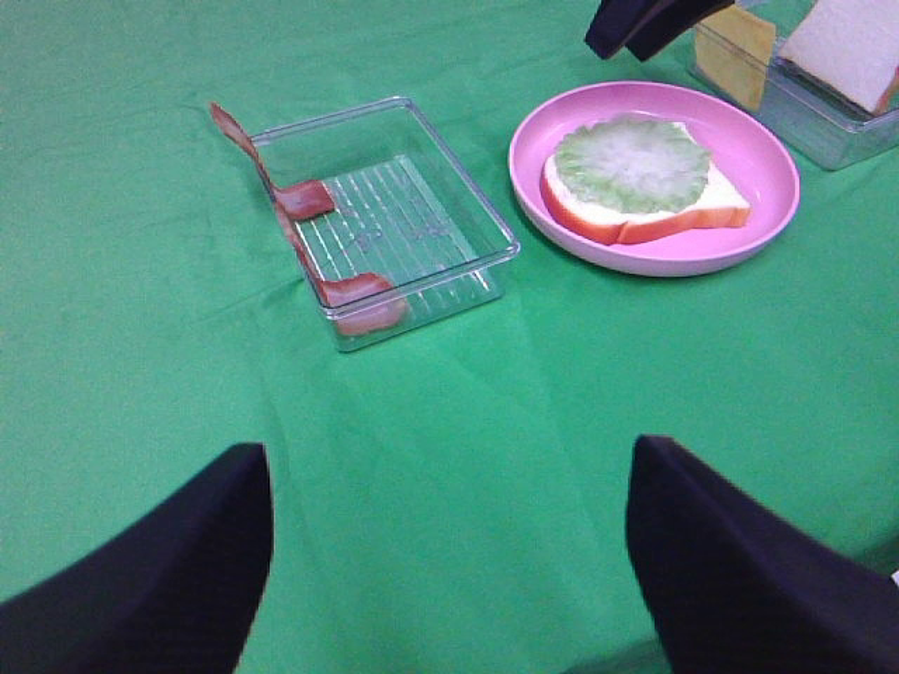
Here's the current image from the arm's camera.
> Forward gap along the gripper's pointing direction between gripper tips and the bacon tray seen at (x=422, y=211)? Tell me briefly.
About 16.5 inches, forward only.
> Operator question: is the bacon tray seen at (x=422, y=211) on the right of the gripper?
No
